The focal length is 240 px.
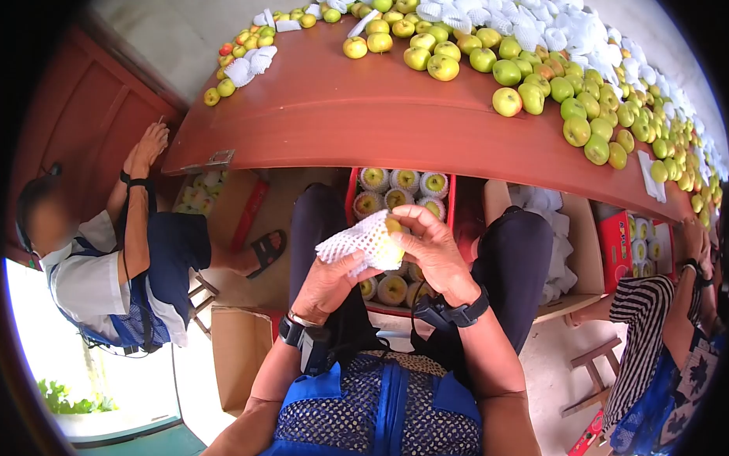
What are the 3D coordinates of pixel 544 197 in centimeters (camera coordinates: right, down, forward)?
(56.8, -10.1, 60.0)

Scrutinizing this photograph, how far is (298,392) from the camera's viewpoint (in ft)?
0.781

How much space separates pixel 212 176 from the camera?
73.2 centimetres

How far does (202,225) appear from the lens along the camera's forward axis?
0.584 m

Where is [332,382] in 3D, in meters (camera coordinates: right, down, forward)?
(-0.039, 0.180, 0.238)

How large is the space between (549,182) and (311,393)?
528 millimetres

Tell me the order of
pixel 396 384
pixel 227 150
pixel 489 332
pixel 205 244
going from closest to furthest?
pixel 396 384, pixel 489 332, pixel 227 150, pixel 205 244

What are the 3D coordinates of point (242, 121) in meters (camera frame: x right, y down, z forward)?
(-0.338, -0.293, 0.555)

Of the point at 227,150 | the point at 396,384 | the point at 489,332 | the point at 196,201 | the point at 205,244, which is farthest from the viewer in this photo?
the point at 196,201

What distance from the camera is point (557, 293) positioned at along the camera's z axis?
519mm

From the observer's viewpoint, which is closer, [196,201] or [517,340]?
[517,340]

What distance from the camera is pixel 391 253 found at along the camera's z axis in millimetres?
303

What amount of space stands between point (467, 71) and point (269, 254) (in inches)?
34.73

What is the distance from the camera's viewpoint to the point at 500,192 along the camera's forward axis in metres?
0.536

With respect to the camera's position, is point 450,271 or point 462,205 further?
point 462,205

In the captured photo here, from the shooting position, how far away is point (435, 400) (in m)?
0.208

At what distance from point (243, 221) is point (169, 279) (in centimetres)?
38.9

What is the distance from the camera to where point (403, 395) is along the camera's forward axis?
213mm

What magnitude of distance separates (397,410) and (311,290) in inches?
6.92

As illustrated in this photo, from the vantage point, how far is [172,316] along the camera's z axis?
528 mm

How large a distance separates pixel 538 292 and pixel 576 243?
437 millimetres

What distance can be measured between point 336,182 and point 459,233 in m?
0.470

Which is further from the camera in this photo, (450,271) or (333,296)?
(333,296)
